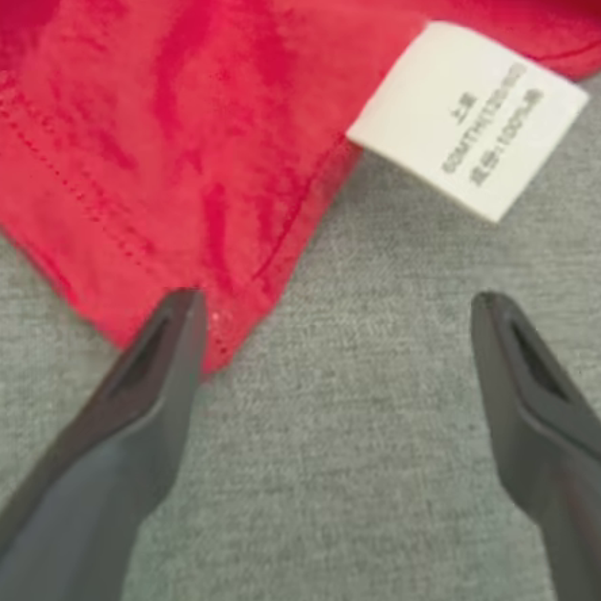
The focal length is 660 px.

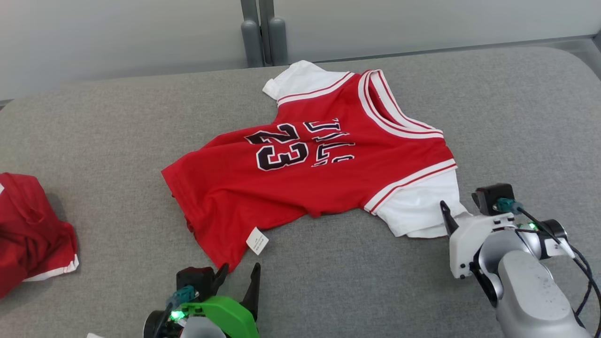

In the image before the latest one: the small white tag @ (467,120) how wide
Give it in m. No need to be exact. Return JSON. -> {"estimate_m": 0.03}
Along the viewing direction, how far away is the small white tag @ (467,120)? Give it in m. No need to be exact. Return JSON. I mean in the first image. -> {"estimate_m": 0.10}
